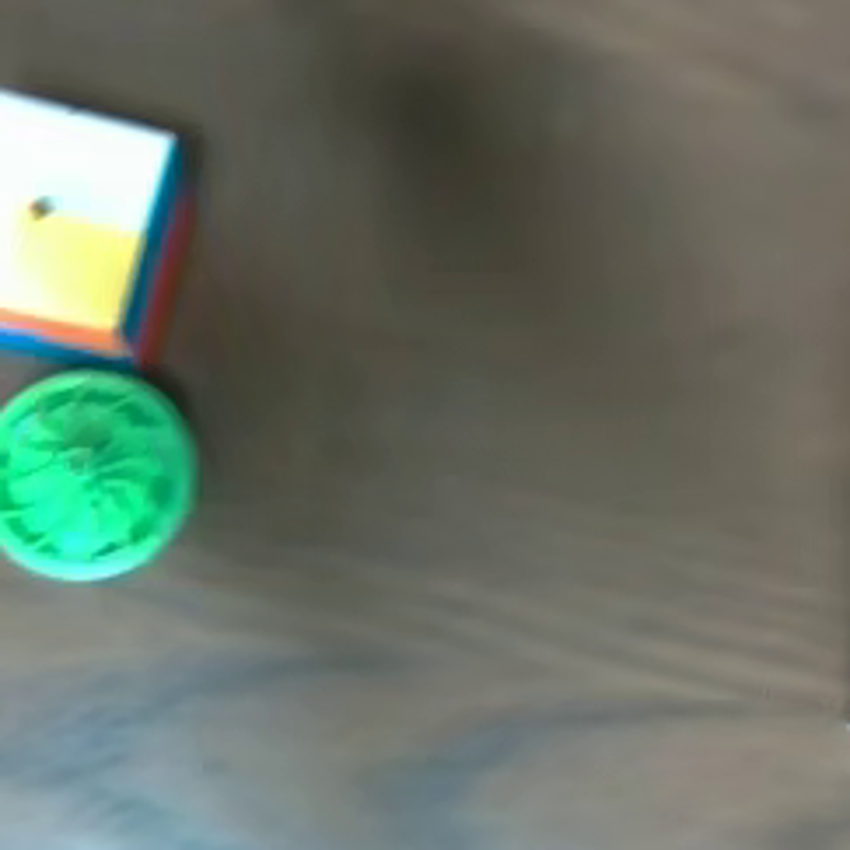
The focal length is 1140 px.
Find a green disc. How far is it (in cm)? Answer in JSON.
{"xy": [89, 445], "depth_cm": 27.8}
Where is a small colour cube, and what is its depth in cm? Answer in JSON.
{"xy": [50, 229], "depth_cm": 26.0}
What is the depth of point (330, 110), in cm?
32.9
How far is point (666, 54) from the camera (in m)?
0.348
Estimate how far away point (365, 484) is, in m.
0.312
